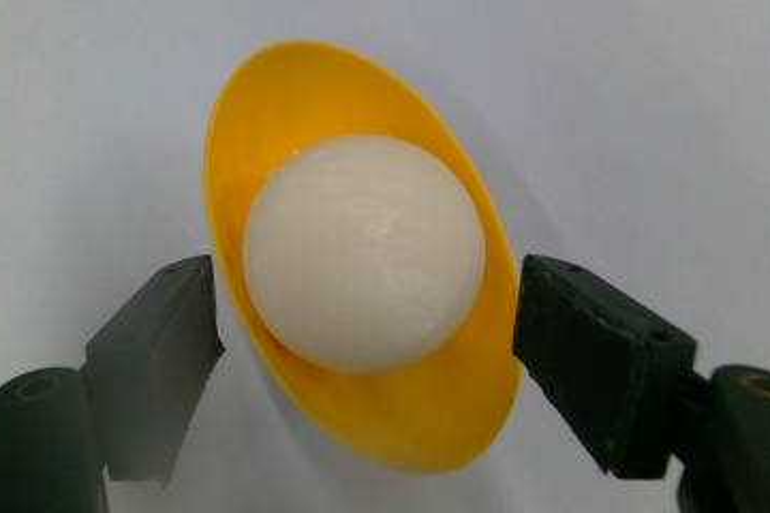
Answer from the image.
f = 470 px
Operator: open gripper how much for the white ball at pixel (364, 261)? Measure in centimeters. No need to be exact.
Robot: 7
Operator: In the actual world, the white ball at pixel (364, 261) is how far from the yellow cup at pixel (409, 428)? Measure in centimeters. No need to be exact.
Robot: 5
